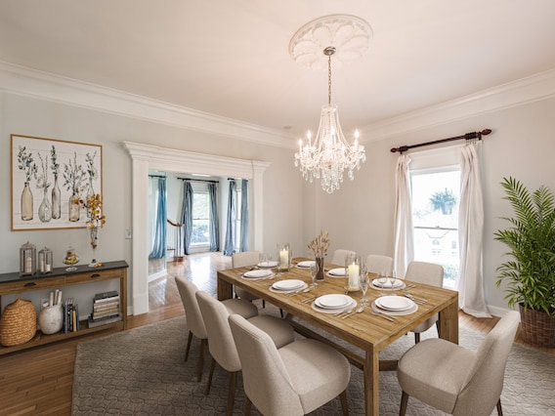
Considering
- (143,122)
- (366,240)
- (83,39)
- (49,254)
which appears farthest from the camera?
(366,240)

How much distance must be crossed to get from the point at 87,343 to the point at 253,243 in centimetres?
257

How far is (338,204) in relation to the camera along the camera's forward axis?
4970mm

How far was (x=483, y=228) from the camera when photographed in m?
3.22

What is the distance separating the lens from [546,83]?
109 inches

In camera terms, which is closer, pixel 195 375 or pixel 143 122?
pixel 195 375

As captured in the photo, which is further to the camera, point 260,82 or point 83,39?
point 260,82

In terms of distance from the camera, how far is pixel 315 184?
5.30 metres

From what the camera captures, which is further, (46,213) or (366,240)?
(366,240)

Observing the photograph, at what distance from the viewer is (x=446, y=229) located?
367cm

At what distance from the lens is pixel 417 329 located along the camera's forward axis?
2124mm

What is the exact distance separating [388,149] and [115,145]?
403cm

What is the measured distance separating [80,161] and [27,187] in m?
0.56

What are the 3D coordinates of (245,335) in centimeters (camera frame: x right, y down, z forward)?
(-15, 62, 125)

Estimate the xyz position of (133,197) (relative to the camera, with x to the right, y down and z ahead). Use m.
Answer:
(-1.88, -0.13, 3.36)

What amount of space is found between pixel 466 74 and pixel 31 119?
15.7 ft

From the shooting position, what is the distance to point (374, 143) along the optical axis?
4419 millimetres

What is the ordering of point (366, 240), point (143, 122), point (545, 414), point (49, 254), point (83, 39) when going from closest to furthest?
point (545, 414) < point (83, 39) < point (49, 254) < point (143, 122) < point (366, 240)

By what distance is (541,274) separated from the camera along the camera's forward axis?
2.48 metres

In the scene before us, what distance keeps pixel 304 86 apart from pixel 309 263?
2080 mm

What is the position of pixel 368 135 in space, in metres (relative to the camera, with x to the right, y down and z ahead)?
(1.62, -1.29, 4.48)

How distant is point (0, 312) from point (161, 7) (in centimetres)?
318

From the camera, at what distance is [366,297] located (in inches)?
74.4
